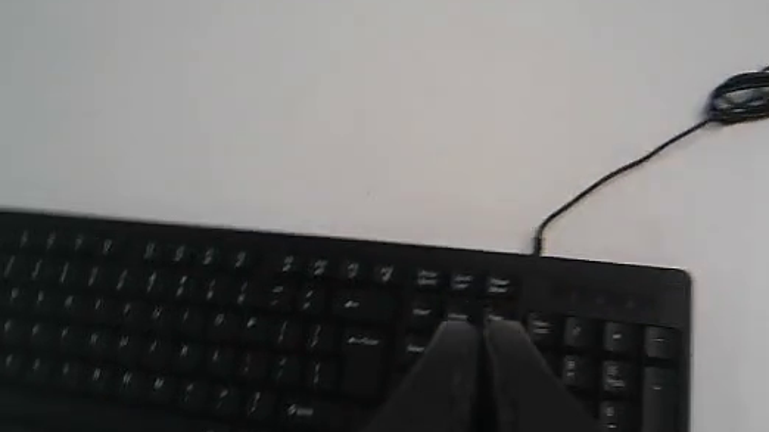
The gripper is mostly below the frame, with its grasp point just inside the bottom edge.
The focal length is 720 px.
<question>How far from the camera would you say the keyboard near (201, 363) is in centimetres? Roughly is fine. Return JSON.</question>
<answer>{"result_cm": 39}</answer>
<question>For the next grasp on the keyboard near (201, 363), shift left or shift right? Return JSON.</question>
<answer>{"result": "left"}</answer>
